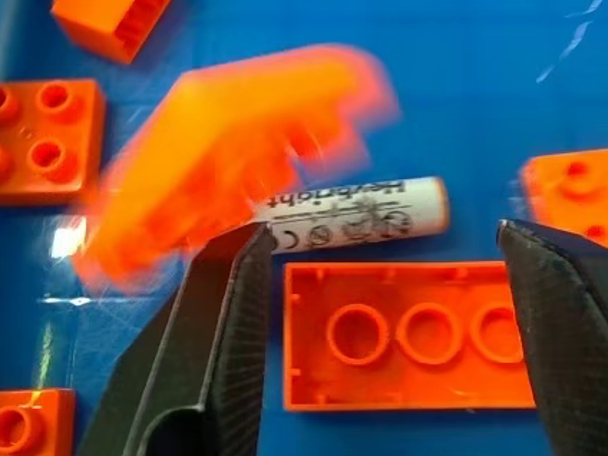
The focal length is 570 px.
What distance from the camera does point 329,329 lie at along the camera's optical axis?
0.13 metres

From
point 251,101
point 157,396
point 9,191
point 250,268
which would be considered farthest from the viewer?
point 9,191

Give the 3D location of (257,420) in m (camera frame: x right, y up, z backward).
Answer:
(-0.007, -0.027, -0.080)

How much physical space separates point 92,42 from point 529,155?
12.0 cm

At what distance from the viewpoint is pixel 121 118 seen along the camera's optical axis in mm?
149

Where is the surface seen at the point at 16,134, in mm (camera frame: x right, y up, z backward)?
(-71, 23, -137)

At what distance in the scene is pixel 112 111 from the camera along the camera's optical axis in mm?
150

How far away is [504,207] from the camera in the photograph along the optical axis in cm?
14.3

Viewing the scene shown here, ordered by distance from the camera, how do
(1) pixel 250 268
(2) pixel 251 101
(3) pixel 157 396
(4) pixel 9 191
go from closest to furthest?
(3) pixel 157 396 < (1) pixel 250 268 < (2) pixel 251 101 < (4) pixel 9 191

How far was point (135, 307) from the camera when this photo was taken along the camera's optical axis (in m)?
0.13

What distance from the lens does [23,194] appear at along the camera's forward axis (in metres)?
0.13

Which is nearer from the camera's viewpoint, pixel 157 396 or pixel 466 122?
pixel 157 396

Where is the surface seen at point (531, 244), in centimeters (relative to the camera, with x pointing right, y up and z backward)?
(3.6, -0.3, -9.0)

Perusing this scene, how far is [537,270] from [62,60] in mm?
133

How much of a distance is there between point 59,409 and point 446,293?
0.286 feet

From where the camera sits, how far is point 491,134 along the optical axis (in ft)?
0.49

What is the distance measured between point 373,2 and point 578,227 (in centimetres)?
8.3

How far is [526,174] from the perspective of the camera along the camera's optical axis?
0.14 meters

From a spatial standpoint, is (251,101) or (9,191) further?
(9,191)

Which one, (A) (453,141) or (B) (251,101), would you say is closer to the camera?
(B) (251,101)

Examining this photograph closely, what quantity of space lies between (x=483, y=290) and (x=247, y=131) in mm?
66

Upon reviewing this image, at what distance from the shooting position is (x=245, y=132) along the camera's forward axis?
10.4 cm

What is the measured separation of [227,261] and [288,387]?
0.165 feet
